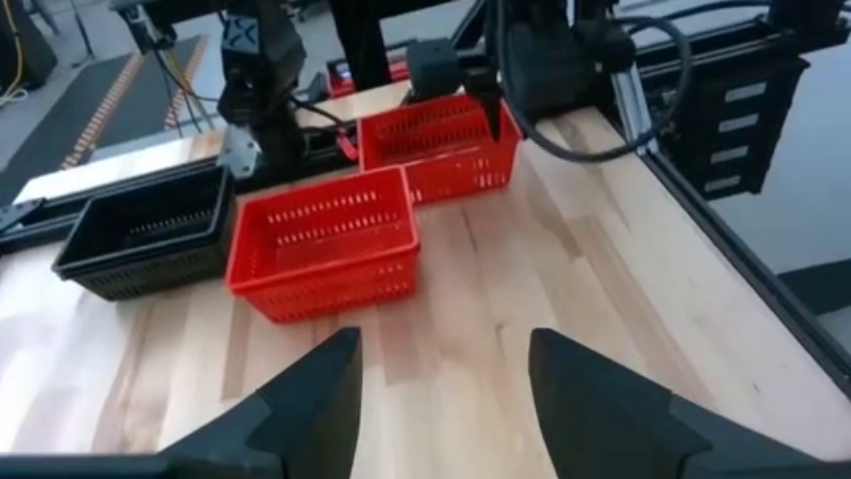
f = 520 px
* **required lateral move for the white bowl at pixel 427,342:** No white bowl in view
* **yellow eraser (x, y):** Yellow eraser not visible
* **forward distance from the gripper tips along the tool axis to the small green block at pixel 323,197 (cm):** Small green block not visible
* **red baskets in view:** Yes
